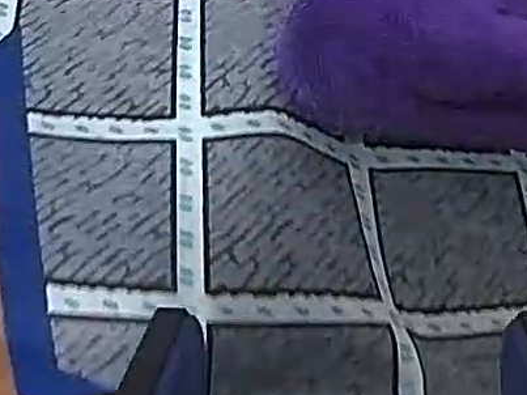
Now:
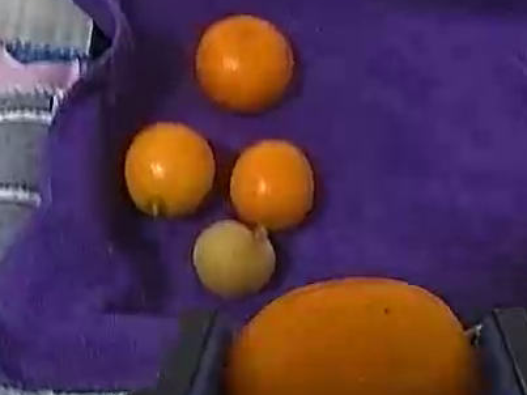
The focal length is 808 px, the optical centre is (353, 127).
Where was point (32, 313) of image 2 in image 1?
[403, 3]
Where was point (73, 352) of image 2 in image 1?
[444, 68]
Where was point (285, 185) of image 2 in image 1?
out of view
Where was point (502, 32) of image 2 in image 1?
out of view
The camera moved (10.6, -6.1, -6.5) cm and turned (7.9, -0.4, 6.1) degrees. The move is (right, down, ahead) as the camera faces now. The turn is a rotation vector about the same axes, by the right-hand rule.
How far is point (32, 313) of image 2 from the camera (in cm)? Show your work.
Same point in image 1: (403, 3)
Lens distortion: too large to triangulate
Estimated depth ≈ 22.5 cm
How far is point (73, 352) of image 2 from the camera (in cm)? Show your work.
Same point in image 1: (444, 68)
Lens distortion: too large to triangulate
Estimated depth ≈ 23.1 cm
